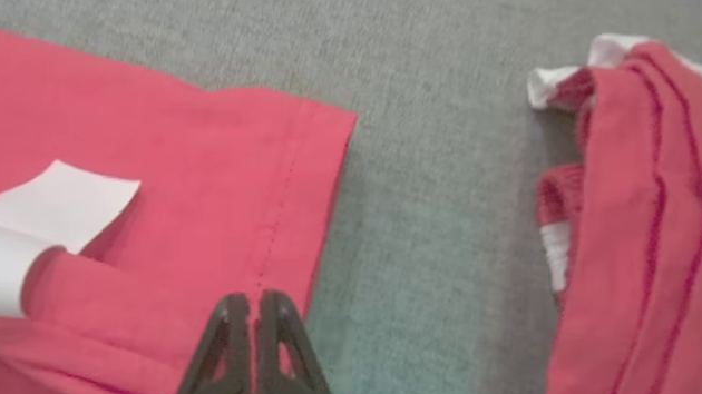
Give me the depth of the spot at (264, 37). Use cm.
About 19 cm
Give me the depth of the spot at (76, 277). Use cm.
About 10 cm
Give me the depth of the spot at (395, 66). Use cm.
About 19 cm
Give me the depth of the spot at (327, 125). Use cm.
About 16 cm
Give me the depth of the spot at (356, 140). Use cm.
About 18 cm
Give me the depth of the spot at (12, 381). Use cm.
About 12 cm
